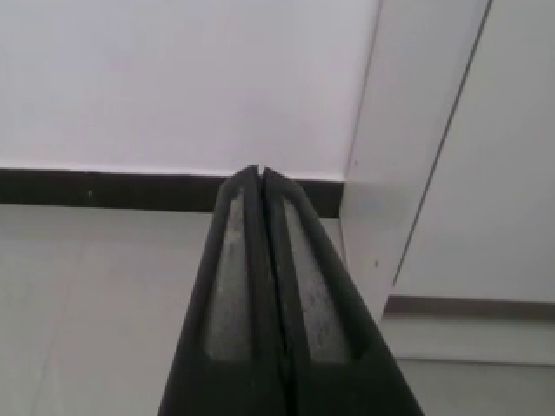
### What is the range offset of the spot at pixel 538,355 behind the cabinet at pixel 477,101, in millimetres?
254 millimeters

### At what distance from the camera does the spot at pixel 117,108 appear, in millimetres?
639 millimeters

### For the spot at pixel 352,176 and the spot at pixel 272,18, how much farther from the camera is the first, in millimetres?
105 millimeters

